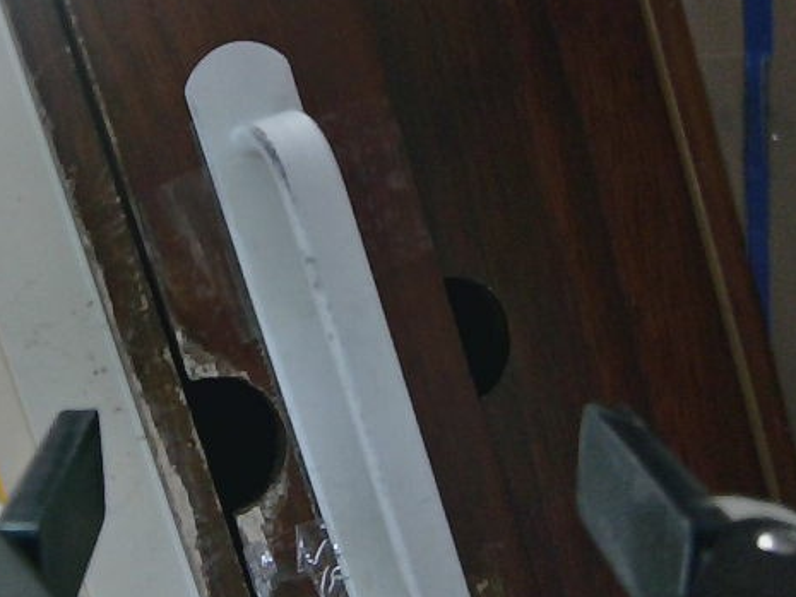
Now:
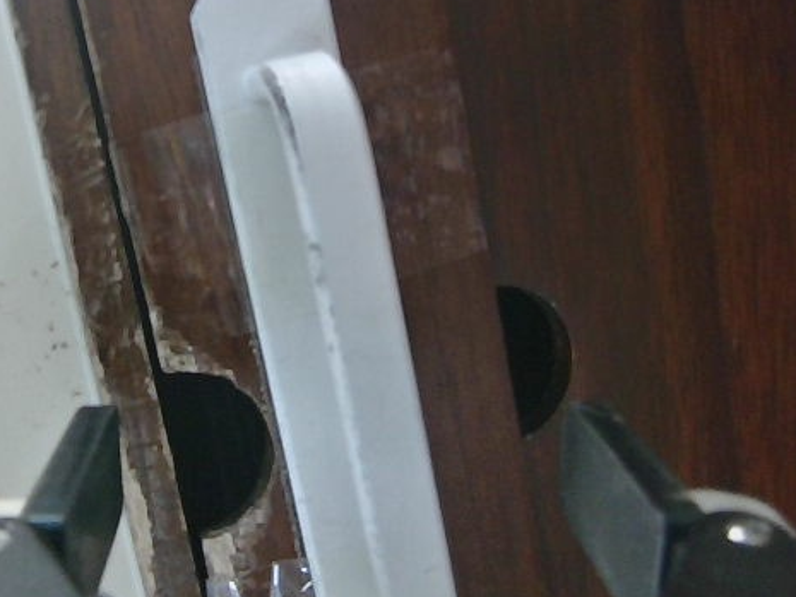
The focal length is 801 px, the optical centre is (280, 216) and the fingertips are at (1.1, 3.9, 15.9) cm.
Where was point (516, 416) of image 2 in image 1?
[472, 382]
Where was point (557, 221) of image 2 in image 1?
[483, 220]
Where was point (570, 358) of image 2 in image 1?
[508, 329]
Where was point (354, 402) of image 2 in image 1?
[354, 376]
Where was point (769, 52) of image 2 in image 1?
[628, 68]
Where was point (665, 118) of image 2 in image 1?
[556, 129]
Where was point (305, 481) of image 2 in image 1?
[315, 454]
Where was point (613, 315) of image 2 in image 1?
[537, 290]
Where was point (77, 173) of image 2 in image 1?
[104, 226]
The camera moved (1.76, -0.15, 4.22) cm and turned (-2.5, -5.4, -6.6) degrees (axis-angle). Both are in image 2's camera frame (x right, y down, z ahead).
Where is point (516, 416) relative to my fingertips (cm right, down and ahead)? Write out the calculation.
Match in image 1: (472, 382)
Lens distortion: small
Without the rotation = (472, 382) rotated by (2.5, 5.4, 6.6) degrees = (533, 375)
Shift in y = 375 - 416 = -41 px
Pixels from centre = 375 - 216 = 159 px
Depth = (focal length × move down - pixels from centre × move ahead) / shift = (801 × (-0.15) - 159 × 4.22) / (-41) = (-120.15 - 670.98) / (-41) = -791.13 / (-41) = 19.3 cm
Right of the camera = (x - centre x) × depth / focal length = (516 - 280) × 19.3 / 801 = 5.7 cm
Down from the camera = (y - centre y) × depth / focal length = (416 - 216) × 19.3 / 801 = 4.8 cm
Offset = (right, down, depth) - fingertips = (5.7, 4.8, 19.3) - (1.1, 3.9, 15.9) = (4.6, 0.9, 3.4) cm
Between the fingers? no
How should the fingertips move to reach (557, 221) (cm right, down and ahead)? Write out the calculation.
Match in image 1: (483, 220)
Lens distortion: small
Without the rotation = (483, 220) rotated by (2.5, 5.4, 6.6) degrees = (566, 213)
Shift in x = 566 - 557 = 9 px, too small to triangulate
Estimated depth ≈ 19.6 cm
Right of the camera = (x - centre x) × depth / focal length = (557 - 280) × 19.6 / 801 = 6.8 cm
Down from the camera = (y - centre y) × depth / focal length = (221 - 216) × 19.6 / 801 = 0.1 cm
Offset = (right, down, depth) - fingertips = (6.8, 0.1, 19.6) - (1.1, 3.9, 15.9) = (5.7, -3.8, 3.7) cm
Between the fingers? no
